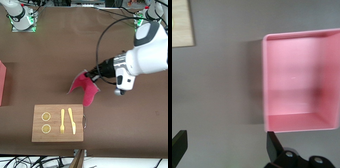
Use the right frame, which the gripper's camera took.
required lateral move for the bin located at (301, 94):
Right.
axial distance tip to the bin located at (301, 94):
14.3 inches.
